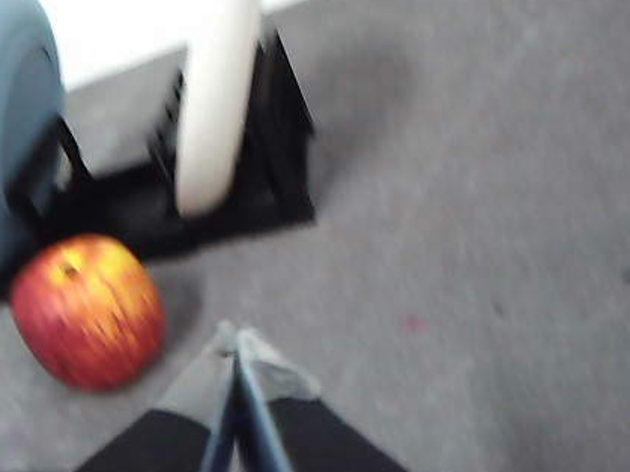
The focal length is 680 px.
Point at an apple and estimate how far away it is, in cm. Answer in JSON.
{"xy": [86, 304], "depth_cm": 32.5}
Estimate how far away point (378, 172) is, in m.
0.420
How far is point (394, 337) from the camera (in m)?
0.308
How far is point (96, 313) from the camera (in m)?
0.327
